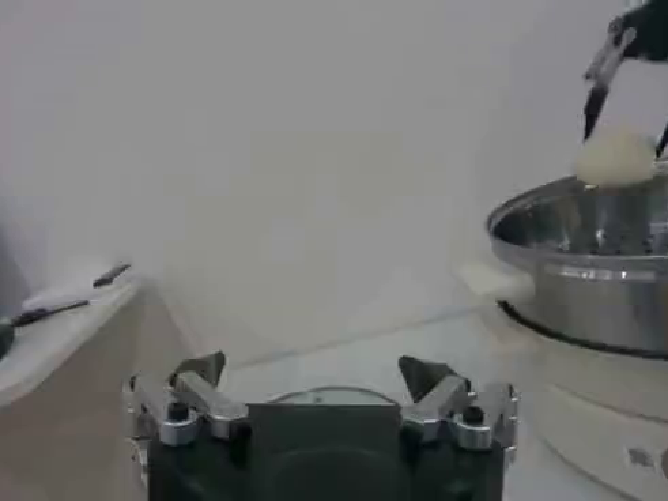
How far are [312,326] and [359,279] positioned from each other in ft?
0.389

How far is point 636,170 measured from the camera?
456 millimetres

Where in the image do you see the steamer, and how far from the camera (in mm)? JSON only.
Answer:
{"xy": [621, 414], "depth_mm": 369}

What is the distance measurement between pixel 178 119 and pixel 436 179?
42.2cm

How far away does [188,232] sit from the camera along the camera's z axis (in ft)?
2.454

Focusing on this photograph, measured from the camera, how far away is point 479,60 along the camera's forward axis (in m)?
0.684

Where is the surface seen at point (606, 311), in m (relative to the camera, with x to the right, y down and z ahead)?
(0.189, 0.042, 0.331)

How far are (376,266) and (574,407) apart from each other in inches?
15.79

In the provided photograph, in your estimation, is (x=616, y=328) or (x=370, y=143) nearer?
(x=616, y=328)

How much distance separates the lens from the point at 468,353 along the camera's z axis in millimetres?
665

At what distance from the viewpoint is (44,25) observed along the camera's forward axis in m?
0.662

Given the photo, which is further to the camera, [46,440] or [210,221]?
[46,440]

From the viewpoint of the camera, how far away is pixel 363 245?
2.478ft

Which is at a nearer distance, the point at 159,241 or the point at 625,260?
the point at 625,260

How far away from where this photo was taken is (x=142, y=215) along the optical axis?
2.426ft

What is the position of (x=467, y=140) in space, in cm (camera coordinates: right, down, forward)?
(20.3, -16.9, 71.4)

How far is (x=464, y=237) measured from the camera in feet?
2.469

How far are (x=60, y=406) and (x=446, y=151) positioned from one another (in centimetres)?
85.6
